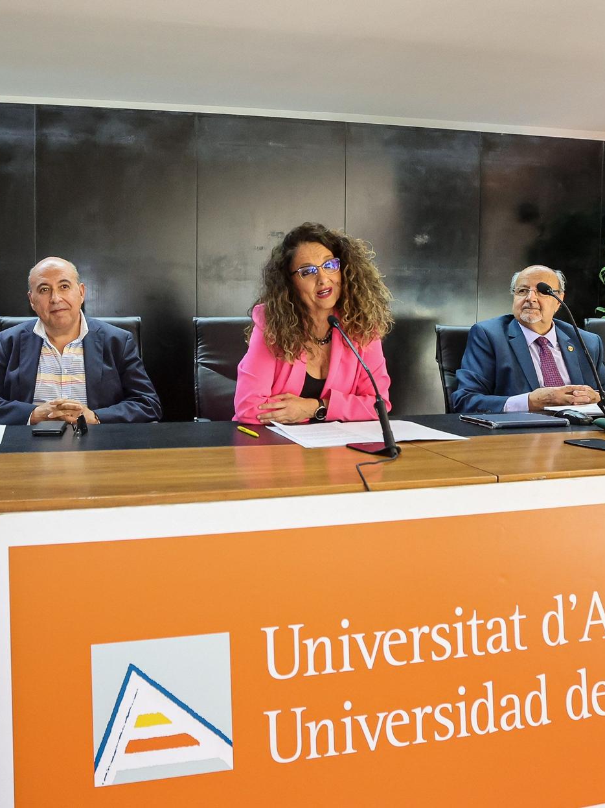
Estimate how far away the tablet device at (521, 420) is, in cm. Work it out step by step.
Edges: (467, 422), (565, 418)
Physical span ≈ 24.7 cm
Span in pixels = √((565 - 467)² + (422 - 418)²) = 98 px
Focal length ≈ 690 px
Distance from the camera = focal length · physical span / span in pixels = 690 · 24.7 / 98 = 173.9 cm
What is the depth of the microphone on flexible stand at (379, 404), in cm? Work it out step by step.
Edges: (335, 316), (378, 455)
Physical span ≈ 26.6 cm
Span in pixels = √((378 - 335)² + (455 - 316)²) = 145 px
Distance from the camera = focal length · physical span / span in pixels = 690 · 26.6 / 145 = 126.6 cm
